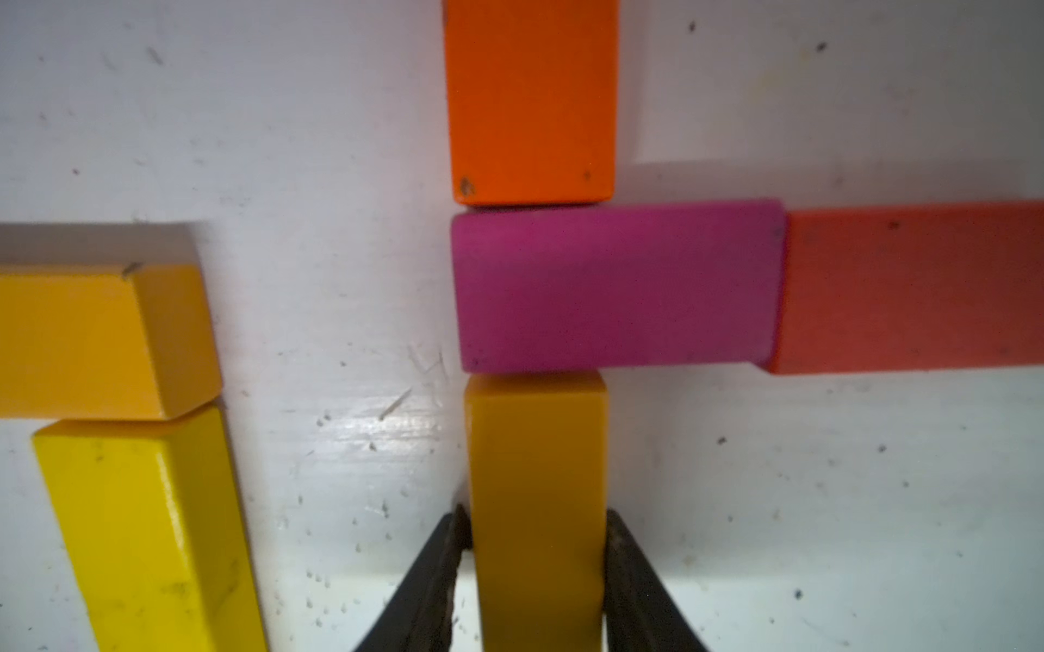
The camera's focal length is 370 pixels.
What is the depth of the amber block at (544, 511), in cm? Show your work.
True span ≈ 2.8 cm
Edges: (470, 511), (605, 511)
Apparent span = 605 − 470 = 135 px
Distance from the camera = focal length × true span / apparent span = 370 × 2.8 / 135 = 7.7 cm
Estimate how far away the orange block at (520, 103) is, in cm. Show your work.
True span ≈ 2.9 cm
Edges: (447, 103), (616, 103)
Apparent span = 616 − 447 = 169 px
Distance from the camera = focal length × true span / apparent span = 370 × 2.9 / 169 = 6.3 cm
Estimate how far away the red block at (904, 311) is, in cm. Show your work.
True span ≈ 2.9 cm
Edges: (901, 206), (907, 370)
Apparent span = √((907 − 901)² + (370 − 206)²) = 164 px
Distance from the camera = focal length × true span / apparent span = 370 × 2.9 / 164 = 6.5 cm
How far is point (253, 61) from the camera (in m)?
0.071
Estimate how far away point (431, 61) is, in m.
0.072
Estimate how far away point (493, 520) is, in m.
0.077
